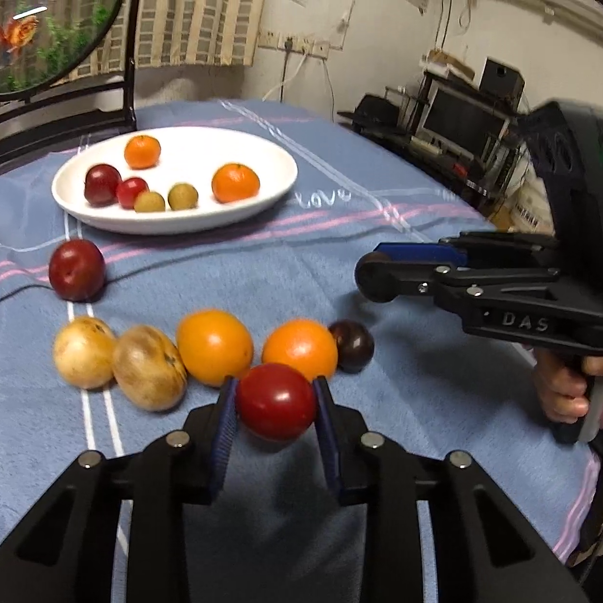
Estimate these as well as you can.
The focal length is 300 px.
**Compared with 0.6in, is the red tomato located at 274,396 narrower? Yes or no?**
no

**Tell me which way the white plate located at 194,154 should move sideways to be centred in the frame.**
right

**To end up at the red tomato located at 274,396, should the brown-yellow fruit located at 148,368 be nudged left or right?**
right

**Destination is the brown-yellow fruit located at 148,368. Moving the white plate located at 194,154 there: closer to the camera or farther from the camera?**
closer

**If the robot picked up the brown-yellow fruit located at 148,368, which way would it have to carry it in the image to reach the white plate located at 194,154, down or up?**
up

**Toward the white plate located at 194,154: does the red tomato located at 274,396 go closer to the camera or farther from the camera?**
farther

